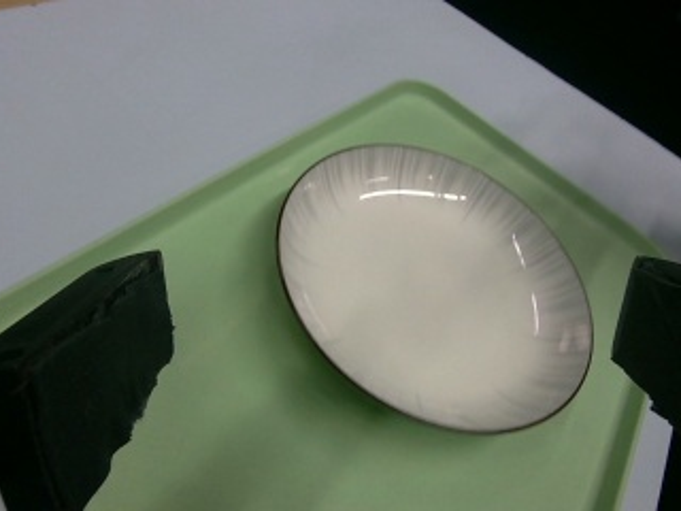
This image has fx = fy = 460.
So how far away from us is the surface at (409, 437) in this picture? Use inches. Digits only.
8.6
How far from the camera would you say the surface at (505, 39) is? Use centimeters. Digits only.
58.1
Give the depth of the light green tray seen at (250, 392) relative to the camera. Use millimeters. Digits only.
211
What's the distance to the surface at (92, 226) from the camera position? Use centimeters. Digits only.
24.0
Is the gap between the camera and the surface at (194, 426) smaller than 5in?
no
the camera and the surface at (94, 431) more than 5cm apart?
yes
